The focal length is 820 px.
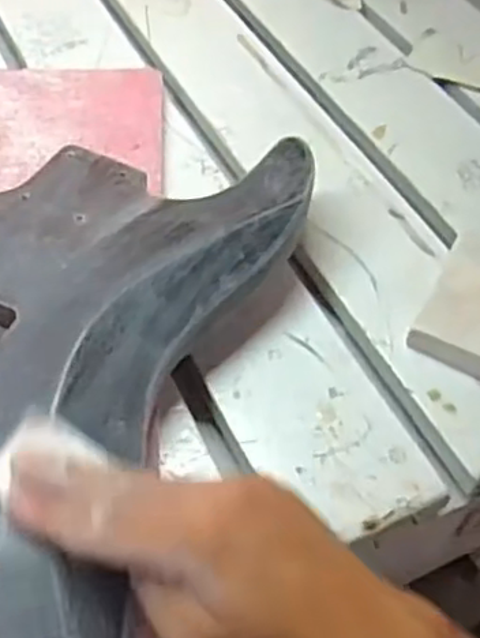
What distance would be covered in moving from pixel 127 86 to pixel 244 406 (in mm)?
280

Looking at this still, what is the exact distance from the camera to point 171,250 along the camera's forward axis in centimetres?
45.4

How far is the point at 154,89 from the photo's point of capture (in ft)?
1.994

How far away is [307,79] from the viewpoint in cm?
64.9

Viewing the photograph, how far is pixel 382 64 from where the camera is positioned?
0.666 meters

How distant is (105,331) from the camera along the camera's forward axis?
1.374 ft

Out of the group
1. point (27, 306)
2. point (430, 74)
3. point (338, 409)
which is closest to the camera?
point (27, 306)

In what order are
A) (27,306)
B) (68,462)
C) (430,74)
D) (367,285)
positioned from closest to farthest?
(68,462) → (27,306) → (367,285) → (430,74)

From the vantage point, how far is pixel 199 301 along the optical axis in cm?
44.7

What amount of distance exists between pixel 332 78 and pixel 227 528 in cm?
44.0

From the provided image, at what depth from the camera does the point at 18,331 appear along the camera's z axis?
0.410 metres

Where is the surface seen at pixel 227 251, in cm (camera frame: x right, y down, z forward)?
(-0.7, -3.8, 45.9)

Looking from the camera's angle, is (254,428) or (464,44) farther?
(464,44)

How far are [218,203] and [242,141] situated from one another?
0.139m

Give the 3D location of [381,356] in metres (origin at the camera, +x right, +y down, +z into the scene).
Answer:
(0.083, 0.021, 0.494)

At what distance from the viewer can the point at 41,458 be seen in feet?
1.168

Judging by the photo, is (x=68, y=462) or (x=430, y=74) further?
(x=430, y=74)

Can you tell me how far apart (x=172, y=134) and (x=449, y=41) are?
0.258 metres

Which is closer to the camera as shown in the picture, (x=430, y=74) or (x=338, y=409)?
(x=338, y=409)

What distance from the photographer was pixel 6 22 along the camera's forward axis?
66.6 centimetres

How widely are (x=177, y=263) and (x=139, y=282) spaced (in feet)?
0.082

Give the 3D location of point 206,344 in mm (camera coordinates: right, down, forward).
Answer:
(-20, 14, 474)

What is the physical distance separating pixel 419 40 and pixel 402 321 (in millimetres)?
299
